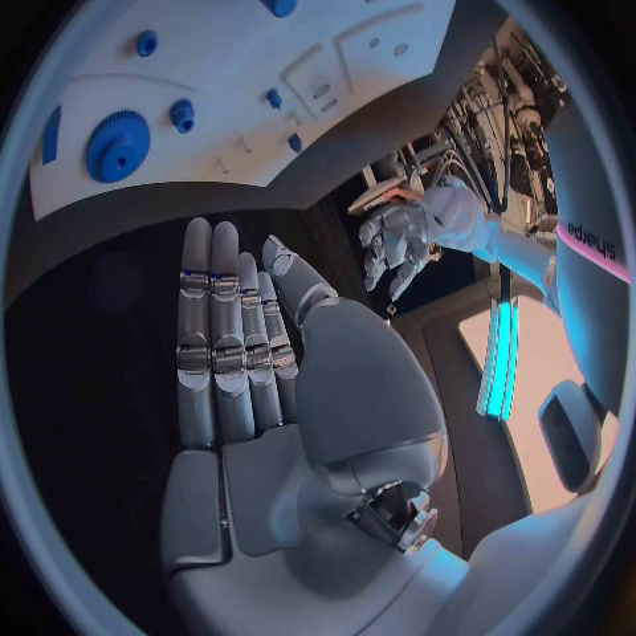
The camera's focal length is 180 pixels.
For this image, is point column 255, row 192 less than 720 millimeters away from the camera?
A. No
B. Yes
B.
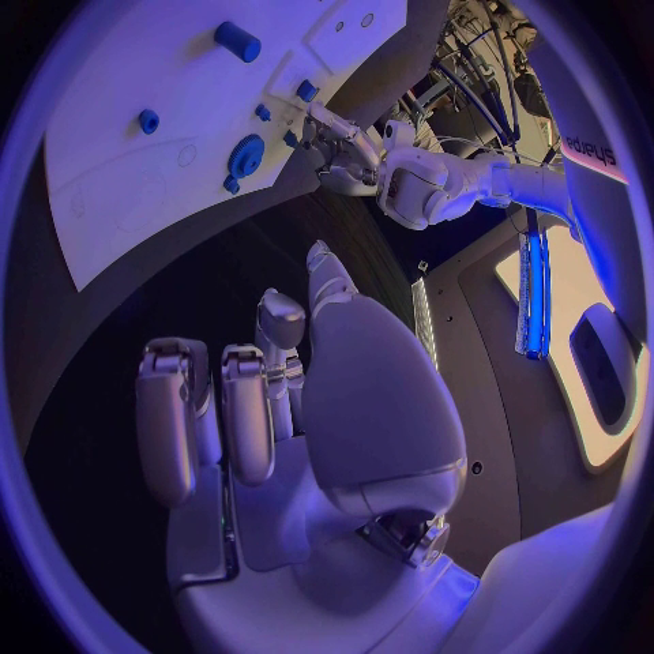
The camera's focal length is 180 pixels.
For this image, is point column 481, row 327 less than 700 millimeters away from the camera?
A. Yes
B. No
B.
